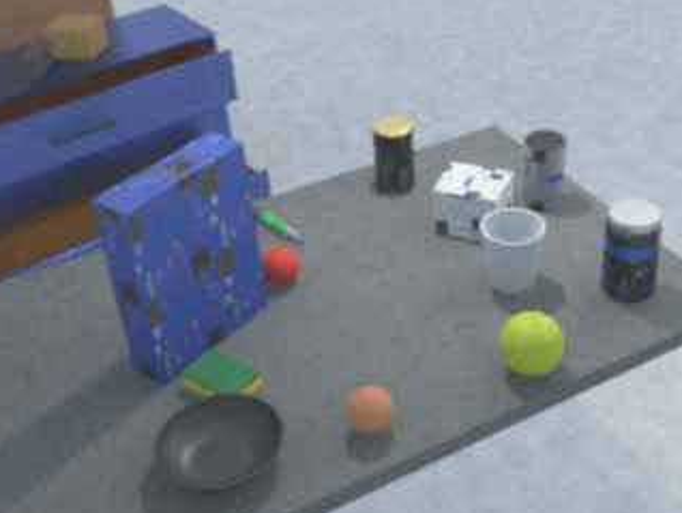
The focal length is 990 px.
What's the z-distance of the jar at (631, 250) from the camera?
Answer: 1.33m
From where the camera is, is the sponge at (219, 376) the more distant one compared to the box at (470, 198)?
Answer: no
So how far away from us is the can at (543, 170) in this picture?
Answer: 1.54m
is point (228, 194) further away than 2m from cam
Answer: no
